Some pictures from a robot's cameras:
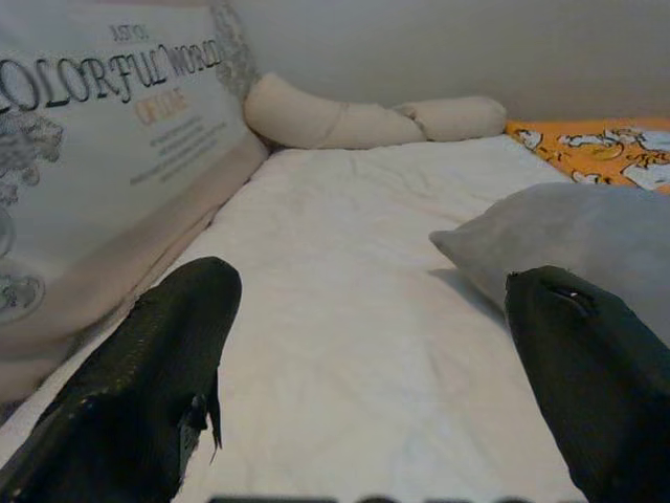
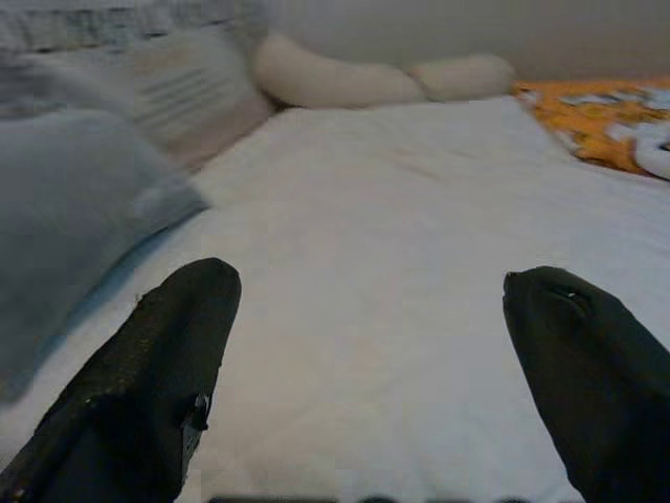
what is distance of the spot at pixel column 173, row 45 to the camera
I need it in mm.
897 mm
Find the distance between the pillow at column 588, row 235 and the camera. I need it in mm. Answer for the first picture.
372 mm
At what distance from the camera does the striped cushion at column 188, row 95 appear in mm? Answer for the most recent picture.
916 mm
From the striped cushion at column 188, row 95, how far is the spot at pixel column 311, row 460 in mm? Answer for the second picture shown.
824 mm
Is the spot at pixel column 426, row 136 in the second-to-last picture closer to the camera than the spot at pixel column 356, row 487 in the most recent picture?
No
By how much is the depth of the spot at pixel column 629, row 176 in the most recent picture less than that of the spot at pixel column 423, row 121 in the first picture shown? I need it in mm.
545 mm
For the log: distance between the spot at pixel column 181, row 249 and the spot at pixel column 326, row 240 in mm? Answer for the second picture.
200 mm
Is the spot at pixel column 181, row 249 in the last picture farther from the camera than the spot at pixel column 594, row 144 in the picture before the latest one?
No
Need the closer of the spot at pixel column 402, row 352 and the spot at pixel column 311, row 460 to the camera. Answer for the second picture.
The spot at pixel column 311, row 460
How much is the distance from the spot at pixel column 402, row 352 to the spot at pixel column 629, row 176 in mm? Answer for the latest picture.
514 mm
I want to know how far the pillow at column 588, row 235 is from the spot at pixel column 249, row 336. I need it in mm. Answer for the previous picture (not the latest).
361 mm
